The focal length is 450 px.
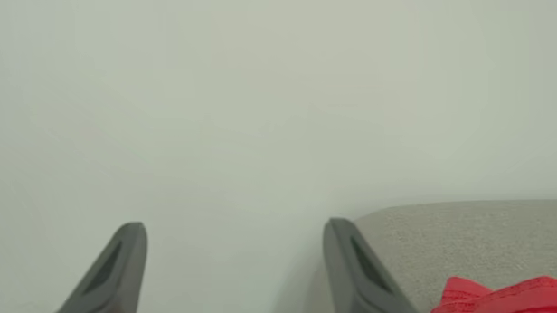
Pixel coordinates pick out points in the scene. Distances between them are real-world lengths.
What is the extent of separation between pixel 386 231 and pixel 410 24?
0.197 m

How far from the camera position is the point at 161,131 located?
0.515 metres

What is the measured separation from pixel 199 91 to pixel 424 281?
29.9 cm

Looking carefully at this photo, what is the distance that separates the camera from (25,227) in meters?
0.557

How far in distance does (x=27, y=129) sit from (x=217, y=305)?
34.1 centimetres

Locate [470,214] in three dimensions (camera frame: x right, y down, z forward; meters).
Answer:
(0.178, 0.056, 0.442)

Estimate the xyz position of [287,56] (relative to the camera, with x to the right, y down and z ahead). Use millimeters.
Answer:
(6, -98, 487)

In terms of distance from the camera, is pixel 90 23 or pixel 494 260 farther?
pixel 90 23

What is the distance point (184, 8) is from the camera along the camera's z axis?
47.0cm

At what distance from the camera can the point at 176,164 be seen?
1.736 ft

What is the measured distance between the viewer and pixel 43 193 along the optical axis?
54.1 cm

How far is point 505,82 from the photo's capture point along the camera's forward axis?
49.5cm

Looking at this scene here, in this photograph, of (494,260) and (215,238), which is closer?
(494,260)

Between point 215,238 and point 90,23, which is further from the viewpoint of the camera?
point 215,238

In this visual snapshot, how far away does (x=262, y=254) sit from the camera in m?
0.578

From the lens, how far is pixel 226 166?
1.743 ft

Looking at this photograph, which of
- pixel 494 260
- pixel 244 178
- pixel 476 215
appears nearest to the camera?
pixel 494 260

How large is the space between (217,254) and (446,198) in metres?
0.283

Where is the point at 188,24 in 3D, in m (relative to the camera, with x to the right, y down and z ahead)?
(-0.092, -0.130, 0.476)

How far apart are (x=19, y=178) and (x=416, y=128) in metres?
0.474

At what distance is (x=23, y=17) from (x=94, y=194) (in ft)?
0.683

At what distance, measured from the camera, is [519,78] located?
0.494 metres

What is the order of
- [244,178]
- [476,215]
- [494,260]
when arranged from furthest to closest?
[244,178]
[476,215]
[494,260]
